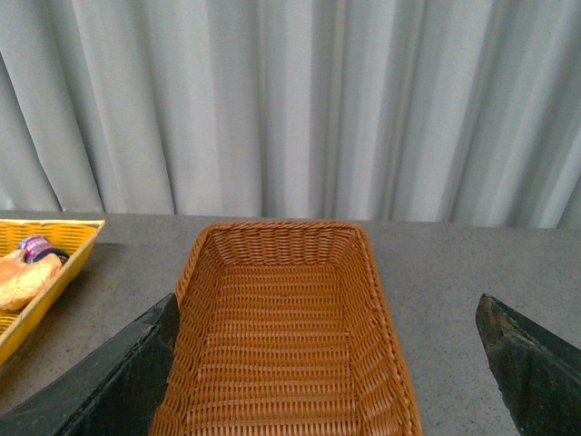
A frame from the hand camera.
For alignment with the basket at [191, 273], the direction of travel is left.
